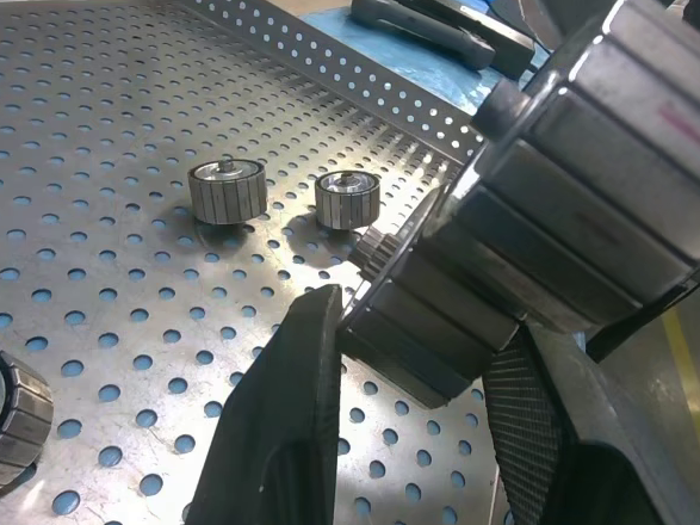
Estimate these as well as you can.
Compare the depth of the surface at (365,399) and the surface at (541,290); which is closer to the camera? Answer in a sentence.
The surface at (541,290) sits closer.
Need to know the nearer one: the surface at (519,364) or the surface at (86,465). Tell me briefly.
the surface at (519,364)
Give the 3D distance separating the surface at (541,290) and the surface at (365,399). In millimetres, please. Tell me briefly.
Around 129 millimeters.
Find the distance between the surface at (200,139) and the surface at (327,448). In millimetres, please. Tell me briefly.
Somewhere around 241 millimeters.
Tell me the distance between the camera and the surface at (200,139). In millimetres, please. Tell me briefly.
About 268 millimeters.
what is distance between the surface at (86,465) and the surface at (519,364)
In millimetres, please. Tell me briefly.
Around 123 millimeters, point to point.
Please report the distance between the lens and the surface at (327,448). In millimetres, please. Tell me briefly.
About 62 millimeters from the camera.
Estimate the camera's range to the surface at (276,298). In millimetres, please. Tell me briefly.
202 millimeters or so.
